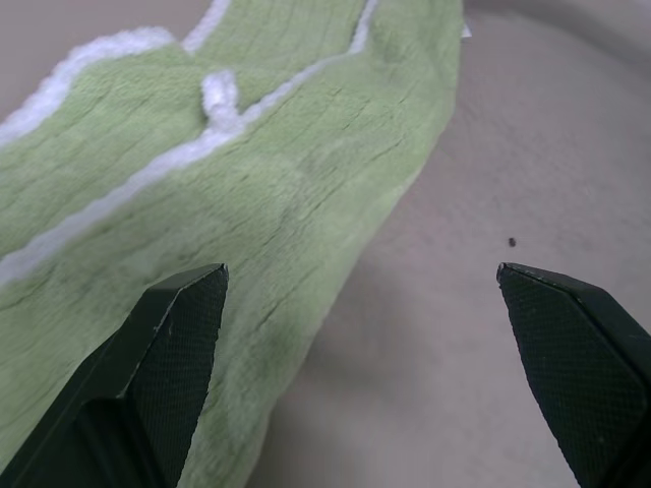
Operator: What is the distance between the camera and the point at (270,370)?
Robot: 4.4 inches
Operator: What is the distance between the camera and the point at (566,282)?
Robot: 3.1 inches
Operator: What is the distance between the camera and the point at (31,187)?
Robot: 4.5 inches
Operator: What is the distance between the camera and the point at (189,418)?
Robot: 3.0 inches
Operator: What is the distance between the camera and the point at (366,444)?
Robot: 4.4 inches
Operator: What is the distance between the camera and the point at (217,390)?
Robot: 3.9 inches
